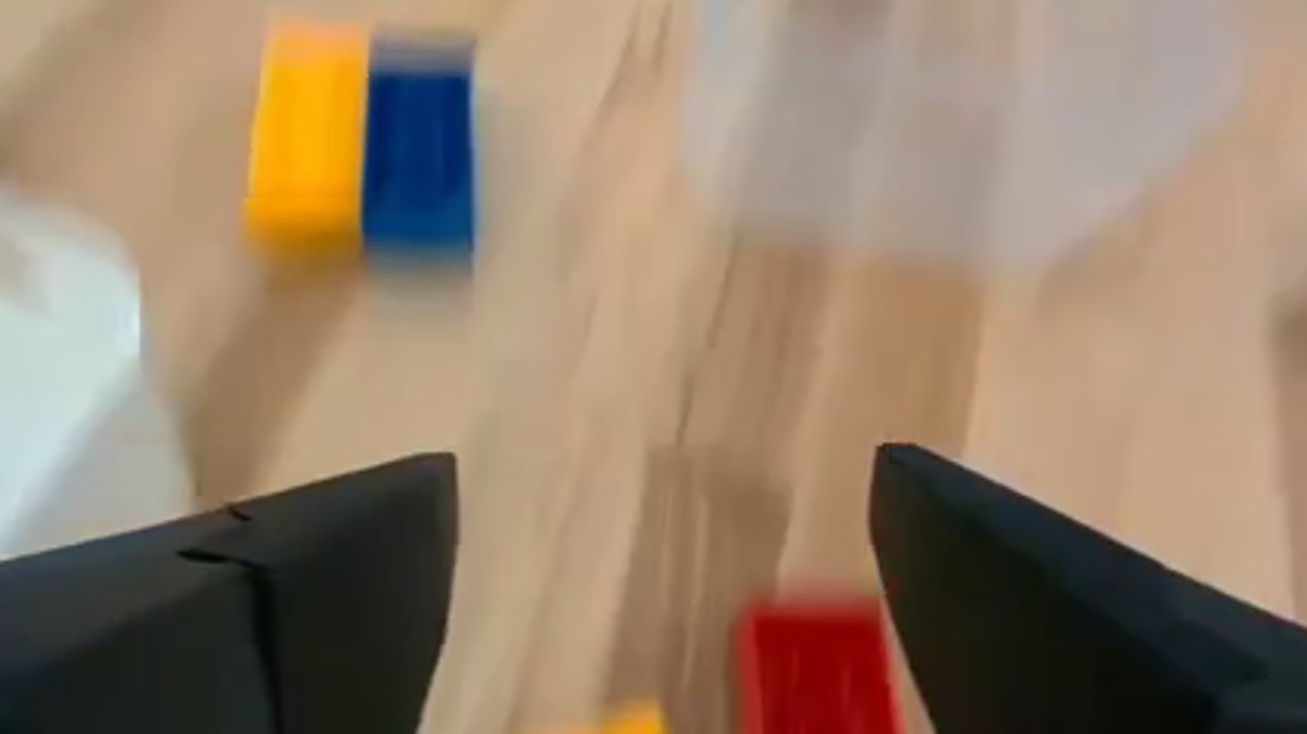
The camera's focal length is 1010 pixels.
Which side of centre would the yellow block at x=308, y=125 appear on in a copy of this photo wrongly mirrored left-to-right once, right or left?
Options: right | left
right
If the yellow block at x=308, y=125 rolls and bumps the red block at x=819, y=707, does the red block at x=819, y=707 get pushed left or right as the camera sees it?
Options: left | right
right
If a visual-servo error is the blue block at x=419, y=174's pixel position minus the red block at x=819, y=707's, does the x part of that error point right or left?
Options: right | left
left
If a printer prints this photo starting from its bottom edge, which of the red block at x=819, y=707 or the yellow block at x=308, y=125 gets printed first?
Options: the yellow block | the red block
the red block
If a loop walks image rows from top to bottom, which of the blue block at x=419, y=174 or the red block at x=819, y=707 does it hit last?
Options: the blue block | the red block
the red block
